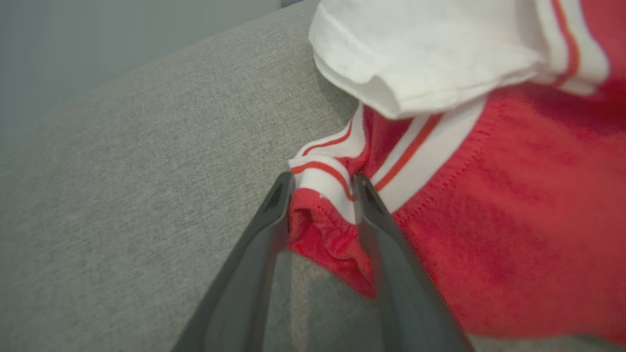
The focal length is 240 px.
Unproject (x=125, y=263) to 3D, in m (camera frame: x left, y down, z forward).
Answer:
(0.078, 0.040, 0.097)

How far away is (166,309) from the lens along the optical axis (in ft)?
0.284

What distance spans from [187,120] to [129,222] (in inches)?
2.35

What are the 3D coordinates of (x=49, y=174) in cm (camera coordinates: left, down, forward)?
(15.0, 0.3, 12.8)

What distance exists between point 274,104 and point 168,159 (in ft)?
0.199

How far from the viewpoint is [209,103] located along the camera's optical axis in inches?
5.37

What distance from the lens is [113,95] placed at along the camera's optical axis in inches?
6.18

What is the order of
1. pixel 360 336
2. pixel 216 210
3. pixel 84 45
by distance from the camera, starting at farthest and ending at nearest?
1. pixel 84 45
2. pixel 216 210
3. pixel 360 336

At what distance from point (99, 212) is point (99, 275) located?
0.099ft

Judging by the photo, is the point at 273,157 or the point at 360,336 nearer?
the point at 360,336

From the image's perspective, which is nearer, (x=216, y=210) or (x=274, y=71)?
(x=216, y=210)

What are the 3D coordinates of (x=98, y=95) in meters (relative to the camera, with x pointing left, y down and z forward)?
(0.150, -0.052, 0.161)

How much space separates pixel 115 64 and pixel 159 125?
0.364 meters

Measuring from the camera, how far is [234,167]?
0.367 feet

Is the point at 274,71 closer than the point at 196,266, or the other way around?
the point at 196,266

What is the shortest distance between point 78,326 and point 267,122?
116 millimetres

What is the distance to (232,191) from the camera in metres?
0.106

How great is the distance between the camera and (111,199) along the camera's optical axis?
4.45 inches

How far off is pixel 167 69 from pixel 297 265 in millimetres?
159

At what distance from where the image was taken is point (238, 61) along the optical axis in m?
0.152

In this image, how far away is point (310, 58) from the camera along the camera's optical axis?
142 mm

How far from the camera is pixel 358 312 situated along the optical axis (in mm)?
79

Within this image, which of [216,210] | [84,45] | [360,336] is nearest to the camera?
[360,336]
